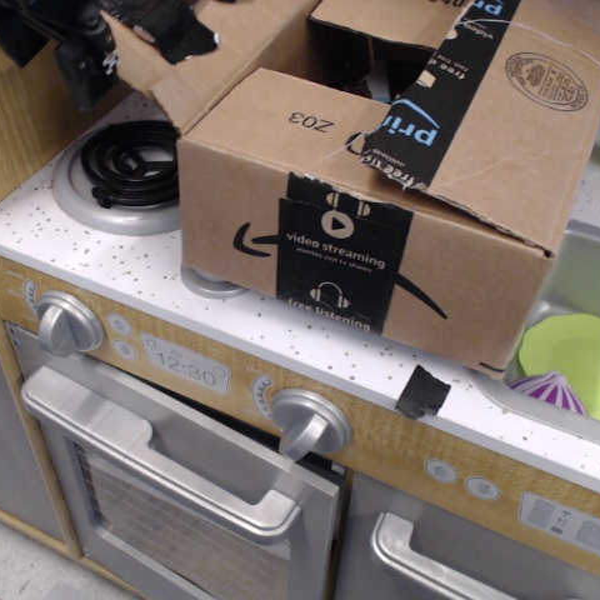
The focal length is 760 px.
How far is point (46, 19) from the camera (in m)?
0.37
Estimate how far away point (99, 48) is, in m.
0.36
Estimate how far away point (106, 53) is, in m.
0.37
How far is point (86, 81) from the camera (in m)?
0.38
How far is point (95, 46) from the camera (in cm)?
35.8
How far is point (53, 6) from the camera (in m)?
0.37
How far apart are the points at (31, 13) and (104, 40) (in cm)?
3.8
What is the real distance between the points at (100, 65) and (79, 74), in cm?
1.1
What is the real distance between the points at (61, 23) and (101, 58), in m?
0.02
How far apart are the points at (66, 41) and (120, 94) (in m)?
0.05
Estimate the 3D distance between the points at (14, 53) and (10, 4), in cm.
5.8
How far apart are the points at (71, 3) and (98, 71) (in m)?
0.03
